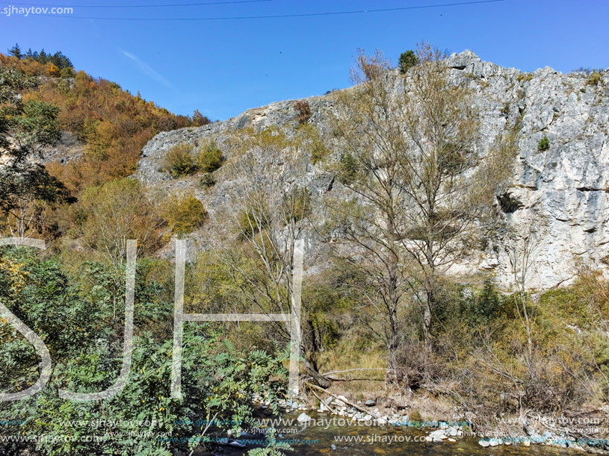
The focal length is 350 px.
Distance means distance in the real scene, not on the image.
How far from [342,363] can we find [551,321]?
550cm

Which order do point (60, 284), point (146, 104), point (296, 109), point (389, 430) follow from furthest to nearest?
1. point (146, 104)
2. point (296, 109)
3. point (389, 430)
4. point (60, 284)

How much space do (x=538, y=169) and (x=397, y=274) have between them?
8548mm

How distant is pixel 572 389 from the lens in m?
6.90

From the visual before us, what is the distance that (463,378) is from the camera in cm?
766

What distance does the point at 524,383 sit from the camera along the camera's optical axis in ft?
23.0

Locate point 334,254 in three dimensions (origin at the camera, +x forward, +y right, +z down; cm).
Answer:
(942, 81, 70)

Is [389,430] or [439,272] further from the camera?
[439,272]

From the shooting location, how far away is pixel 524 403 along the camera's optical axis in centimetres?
704

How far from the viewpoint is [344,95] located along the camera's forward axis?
959 cm

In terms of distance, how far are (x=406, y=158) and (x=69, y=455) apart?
28.3 feet

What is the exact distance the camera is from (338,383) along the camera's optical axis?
918cm

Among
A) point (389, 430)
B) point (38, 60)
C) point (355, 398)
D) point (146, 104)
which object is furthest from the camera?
point (38, 60)

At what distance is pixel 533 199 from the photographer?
13.2 metres

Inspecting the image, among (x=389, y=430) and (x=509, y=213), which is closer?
(x=389, y=430)

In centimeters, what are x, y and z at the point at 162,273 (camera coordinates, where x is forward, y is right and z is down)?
(1306, -528, 170)

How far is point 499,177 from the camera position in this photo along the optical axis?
30.0 feet

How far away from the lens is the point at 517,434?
21.1 feet

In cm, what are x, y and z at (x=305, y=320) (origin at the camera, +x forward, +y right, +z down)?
(1034, 2, 274)

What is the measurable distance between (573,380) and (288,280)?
625 cm

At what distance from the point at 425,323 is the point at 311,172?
5.00 meters

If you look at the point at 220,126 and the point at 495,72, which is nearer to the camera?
the point at 495,72

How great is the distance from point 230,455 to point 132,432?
10.1 ft
